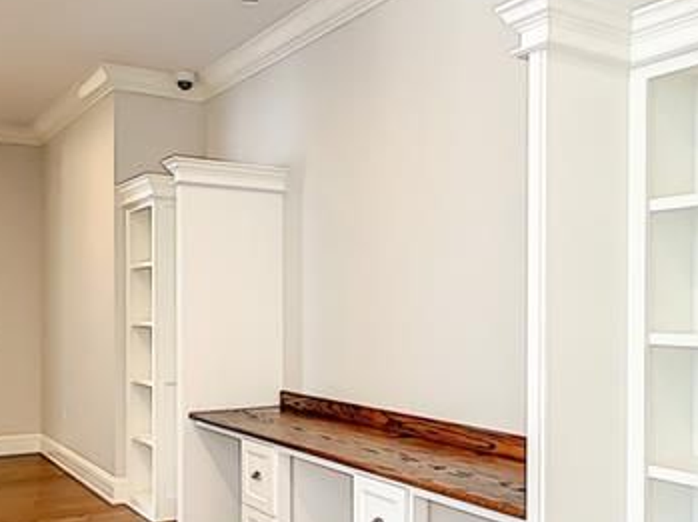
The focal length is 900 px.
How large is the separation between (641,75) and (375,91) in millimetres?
1912

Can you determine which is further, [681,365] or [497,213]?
[497,213]

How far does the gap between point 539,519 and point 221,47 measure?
3.93 m

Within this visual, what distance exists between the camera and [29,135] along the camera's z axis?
7934mm

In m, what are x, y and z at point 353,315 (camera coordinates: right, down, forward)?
(0.03, 0.26, 4.25)

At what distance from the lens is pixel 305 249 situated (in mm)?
4720

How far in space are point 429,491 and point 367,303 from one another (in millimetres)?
1515

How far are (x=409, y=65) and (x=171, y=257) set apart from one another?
1935 mm

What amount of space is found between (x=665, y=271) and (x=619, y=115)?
16.7 inches

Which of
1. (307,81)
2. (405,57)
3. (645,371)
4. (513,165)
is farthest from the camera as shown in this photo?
(307,81)

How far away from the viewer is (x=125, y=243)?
231 inches

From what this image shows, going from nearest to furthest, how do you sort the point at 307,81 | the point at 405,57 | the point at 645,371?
1. the point at 645,371
2. the point at 405,57
3. the point at 307,81

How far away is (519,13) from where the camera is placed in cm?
227

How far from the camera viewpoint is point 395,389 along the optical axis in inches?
152

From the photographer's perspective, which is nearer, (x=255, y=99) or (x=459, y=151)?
(x=459, y=151)

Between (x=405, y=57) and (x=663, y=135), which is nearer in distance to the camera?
(x=663, y=135)

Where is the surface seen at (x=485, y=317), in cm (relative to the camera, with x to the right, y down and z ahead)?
(51, 21, 332)

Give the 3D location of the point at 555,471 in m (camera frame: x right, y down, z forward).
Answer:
(0.52, 0.53, 2.20)

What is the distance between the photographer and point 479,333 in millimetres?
3344

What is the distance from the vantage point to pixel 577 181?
7.42 feet

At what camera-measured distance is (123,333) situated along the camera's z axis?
5855 millimetres

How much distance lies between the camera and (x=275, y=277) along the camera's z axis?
4.86 metres

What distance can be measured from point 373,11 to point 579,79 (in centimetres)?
206
